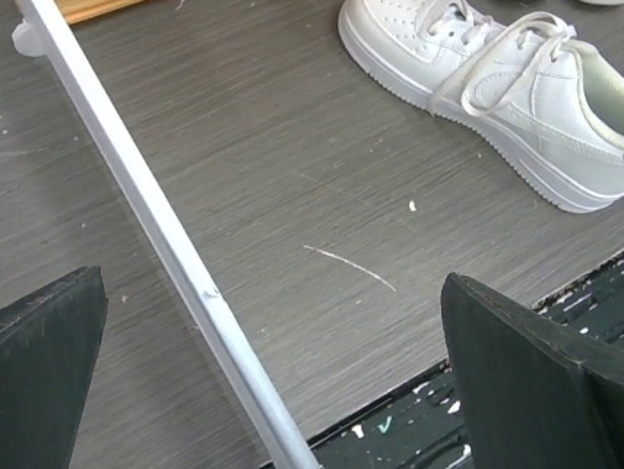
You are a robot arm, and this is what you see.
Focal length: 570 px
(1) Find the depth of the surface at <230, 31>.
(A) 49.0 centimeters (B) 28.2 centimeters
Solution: A
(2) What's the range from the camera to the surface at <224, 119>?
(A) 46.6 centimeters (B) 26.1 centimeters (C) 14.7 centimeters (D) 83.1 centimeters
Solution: A
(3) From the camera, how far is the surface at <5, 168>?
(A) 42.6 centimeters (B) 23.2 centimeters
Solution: A
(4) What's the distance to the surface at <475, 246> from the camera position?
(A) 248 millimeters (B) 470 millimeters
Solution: B
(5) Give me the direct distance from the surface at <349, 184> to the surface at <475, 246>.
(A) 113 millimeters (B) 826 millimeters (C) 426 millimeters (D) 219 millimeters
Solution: A
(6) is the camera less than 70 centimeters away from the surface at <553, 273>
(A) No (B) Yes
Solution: B
